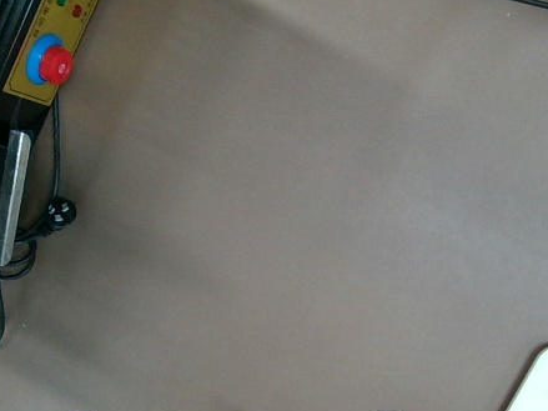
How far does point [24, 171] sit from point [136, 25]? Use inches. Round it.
approximately 9 inches

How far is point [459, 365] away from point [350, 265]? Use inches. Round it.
approximately 7 inches

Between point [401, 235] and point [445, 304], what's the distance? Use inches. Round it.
approximately 4 inches

